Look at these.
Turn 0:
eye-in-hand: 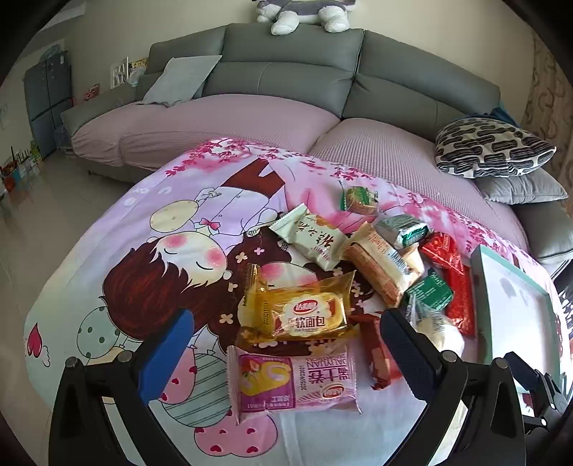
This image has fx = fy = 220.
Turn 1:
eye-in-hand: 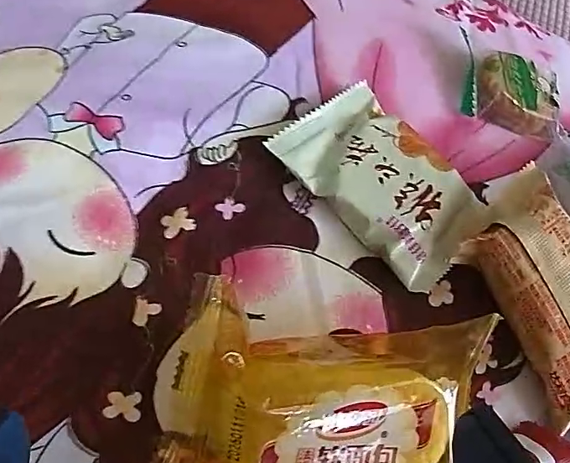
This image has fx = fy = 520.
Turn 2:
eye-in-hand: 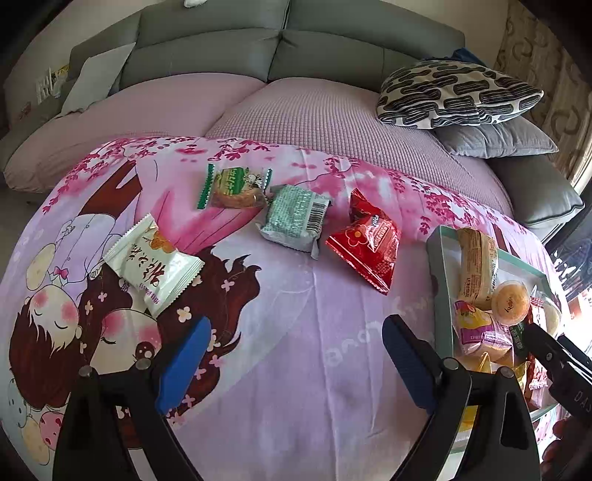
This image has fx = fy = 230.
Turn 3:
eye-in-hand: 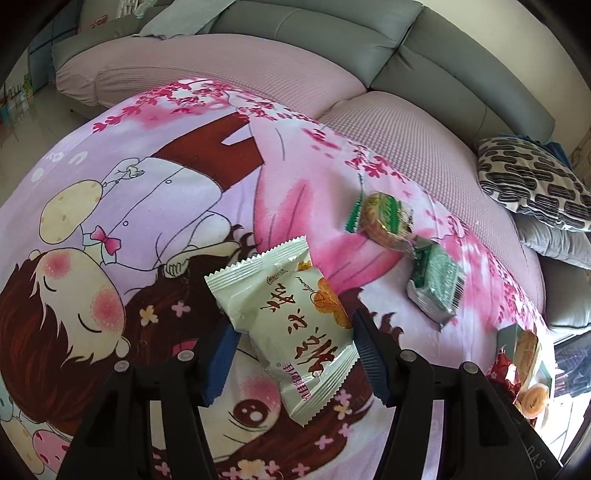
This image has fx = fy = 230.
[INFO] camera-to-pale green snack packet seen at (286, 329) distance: 4.2 inches.
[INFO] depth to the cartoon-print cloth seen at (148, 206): 5.2 inches.
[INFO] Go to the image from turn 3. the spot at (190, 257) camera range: 5.1 inches.
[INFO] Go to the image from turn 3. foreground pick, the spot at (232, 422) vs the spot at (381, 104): The spot at (232, 422).
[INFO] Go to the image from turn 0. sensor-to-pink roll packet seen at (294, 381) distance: 5.4 inches.
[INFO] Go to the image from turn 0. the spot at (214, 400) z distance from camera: 5.7 inches.
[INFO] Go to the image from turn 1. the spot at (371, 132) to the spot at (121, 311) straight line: 5.1 inches.
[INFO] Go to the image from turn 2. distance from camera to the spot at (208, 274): 7.3 inches.
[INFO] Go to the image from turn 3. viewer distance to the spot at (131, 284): 4.5 inches.
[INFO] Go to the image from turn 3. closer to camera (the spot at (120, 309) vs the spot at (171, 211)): The spot at (120, 309).
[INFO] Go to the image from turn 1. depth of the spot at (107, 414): 6.4 inches.
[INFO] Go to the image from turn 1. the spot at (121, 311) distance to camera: 7.2 inches.
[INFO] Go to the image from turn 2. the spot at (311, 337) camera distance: 6.6 inches.
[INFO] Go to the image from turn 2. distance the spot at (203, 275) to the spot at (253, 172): 5.1 inches.
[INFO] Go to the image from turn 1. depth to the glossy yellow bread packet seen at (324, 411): 5.1 inches.
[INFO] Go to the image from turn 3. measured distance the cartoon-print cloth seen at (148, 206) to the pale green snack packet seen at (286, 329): 4.8 inches.
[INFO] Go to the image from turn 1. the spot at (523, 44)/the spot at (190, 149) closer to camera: The spot at (190, 149).
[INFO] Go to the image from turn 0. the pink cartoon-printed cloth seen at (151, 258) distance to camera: 8.8 inches.
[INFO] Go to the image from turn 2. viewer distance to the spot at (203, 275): 7.3 inches.
